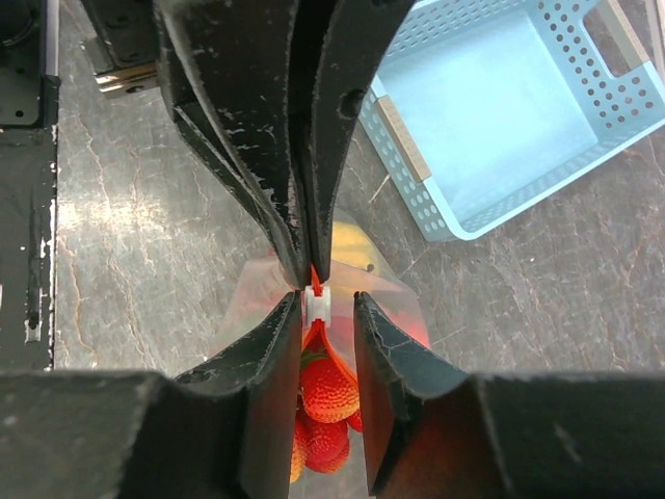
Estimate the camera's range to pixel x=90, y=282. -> 35.3 centimeters or so.
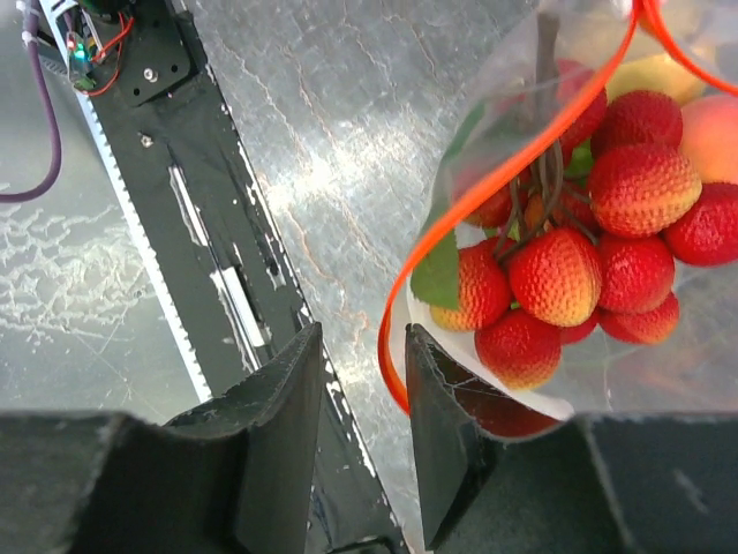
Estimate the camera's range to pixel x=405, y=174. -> 33.6 centimeters or so.
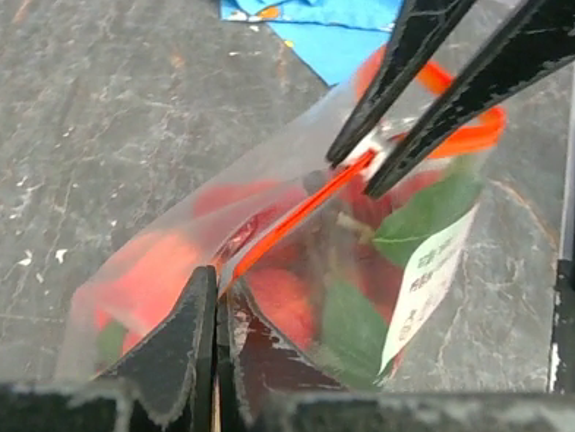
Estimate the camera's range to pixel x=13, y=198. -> 42.1 centimeters or so.
